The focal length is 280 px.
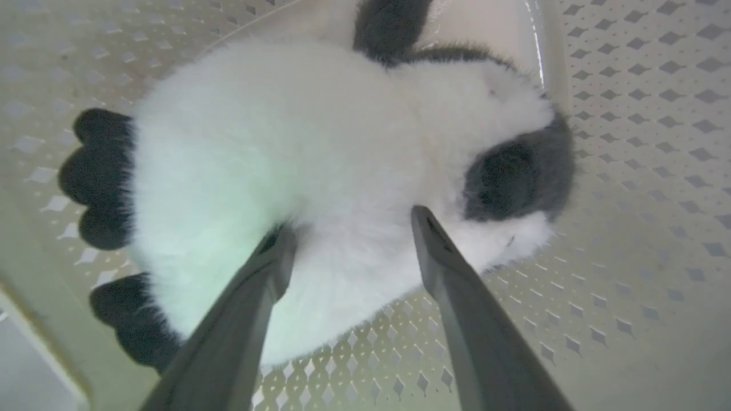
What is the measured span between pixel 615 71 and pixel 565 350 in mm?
148

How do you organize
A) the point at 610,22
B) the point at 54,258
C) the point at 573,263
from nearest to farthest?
the point at 54,258
the point at 610,22
the point at 573,263

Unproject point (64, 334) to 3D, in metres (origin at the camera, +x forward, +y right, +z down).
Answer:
(0.099, -0.111, 0.051)

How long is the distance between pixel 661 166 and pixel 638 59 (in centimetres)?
5.5

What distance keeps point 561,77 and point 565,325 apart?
150 mm

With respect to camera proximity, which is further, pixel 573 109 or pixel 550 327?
pixel 573 109

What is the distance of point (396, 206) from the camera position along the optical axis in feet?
0.341

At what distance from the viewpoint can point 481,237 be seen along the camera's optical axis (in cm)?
11.4

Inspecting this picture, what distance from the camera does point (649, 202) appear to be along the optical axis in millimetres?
140

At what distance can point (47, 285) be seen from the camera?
3.88 inches

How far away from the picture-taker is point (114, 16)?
4.47 inches

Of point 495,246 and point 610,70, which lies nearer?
point 495,246

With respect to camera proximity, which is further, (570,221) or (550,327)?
(570,221)

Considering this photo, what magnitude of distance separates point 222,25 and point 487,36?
0.161m

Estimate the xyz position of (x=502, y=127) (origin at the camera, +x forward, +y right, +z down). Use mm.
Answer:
(108, 55, -28)

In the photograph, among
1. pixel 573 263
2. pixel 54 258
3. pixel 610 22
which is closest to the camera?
pixel 54 258

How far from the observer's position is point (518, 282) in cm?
17.3

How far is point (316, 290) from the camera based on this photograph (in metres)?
0.104

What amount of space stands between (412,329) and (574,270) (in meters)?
0.101

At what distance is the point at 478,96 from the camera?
112 millimetres

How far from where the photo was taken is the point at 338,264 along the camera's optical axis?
102 millimetres

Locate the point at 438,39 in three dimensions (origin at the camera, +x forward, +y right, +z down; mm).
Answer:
(179, 50, -103)

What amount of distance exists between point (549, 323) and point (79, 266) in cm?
22.0
